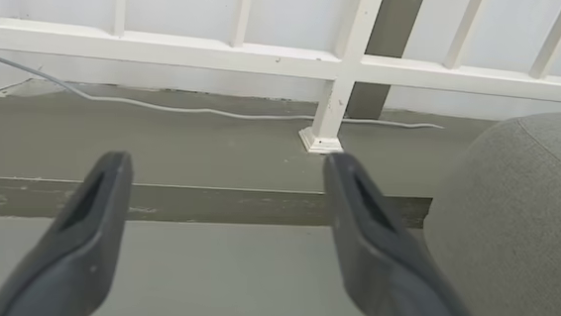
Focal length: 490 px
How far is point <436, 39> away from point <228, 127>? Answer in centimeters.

The distance is about 50.0 centimeters.

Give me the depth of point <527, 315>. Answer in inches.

Approximately 21.4 inches.

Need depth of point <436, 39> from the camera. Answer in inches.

42.8 inches from the camera.

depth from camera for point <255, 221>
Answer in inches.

I'd estimate 31.9 inches.

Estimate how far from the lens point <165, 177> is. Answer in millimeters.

Point <165, 177> sits about 751 millimeters away.

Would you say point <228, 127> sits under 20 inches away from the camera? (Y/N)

N

